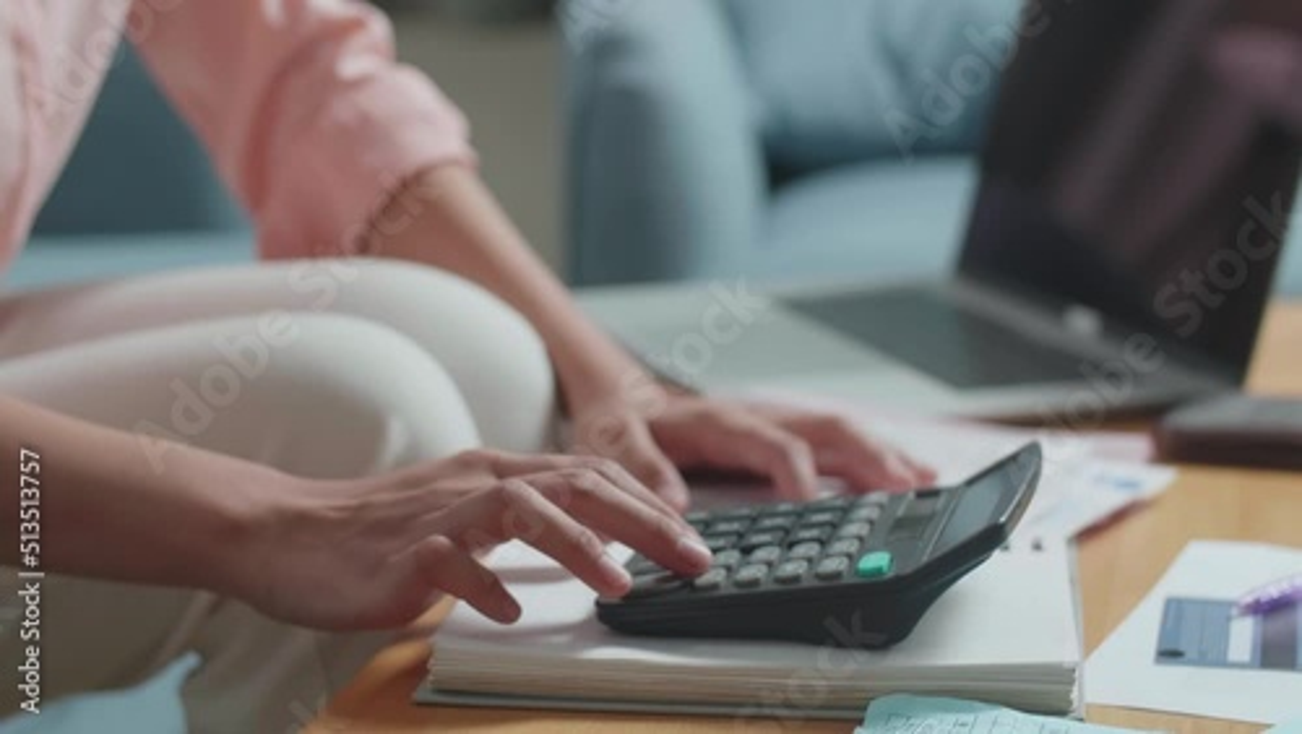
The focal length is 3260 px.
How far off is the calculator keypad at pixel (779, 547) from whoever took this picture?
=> The calculator keypad at pixel (779, 547) sits about 1.096 m away.
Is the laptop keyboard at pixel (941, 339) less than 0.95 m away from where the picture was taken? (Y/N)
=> N.
